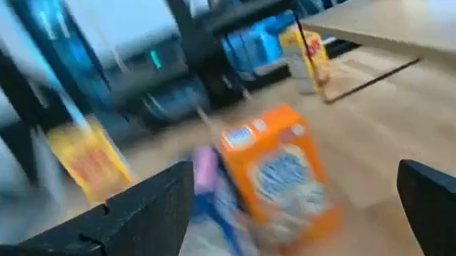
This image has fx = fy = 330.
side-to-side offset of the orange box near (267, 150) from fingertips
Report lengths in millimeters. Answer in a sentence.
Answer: The lateral move that lines the hand up with the orange box near (267, 150) is 12 millimeters to the left.
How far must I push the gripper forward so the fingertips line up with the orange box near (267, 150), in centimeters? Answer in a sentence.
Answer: Counting only the direction the gripper points, the orange box near (267, 150) is ahead of the jaw tips by 15.2 centimeters.
